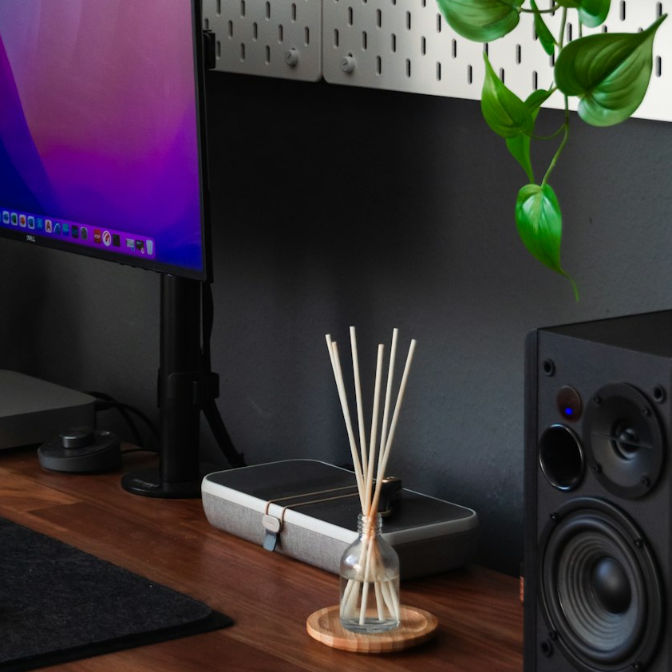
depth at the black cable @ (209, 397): 209 centimeters.
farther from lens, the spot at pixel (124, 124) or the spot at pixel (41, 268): The spot at pixel (41, 268).
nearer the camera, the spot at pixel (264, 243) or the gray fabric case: The gray fabric case.
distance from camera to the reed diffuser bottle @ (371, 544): 176 centimeters.
